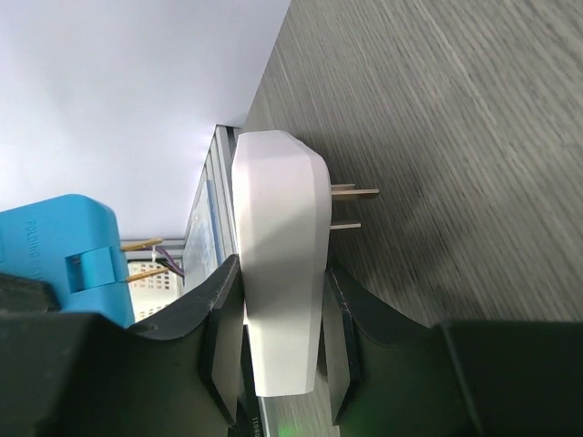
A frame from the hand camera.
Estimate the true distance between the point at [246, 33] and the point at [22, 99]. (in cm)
21.2
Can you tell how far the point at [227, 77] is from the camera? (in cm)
34.6
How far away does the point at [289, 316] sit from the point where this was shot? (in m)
0.133
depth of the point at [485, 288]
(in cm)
10.5
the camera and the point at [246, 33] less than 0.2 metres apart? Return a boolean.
false
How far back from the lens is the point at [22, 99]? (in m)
0.320
